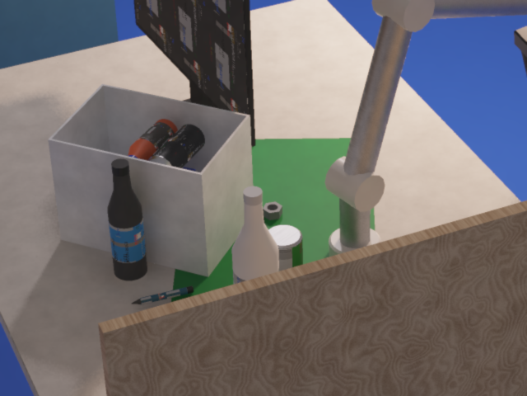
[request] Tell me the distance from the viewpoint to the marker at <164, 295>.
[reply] 2.83 m
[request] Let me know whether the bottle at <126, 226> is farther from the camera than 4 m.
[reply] no
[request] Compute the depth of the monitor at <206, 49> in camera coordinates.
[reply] 3.07 m
